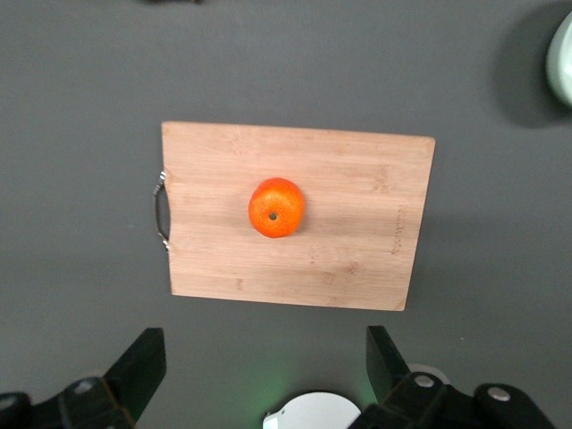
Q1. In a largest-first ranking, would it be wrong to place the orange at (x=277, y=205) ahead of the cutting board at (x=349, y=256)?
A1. yes

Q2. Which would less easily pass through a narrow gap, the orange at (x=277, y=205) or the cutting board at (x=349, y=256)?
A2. the cutting board

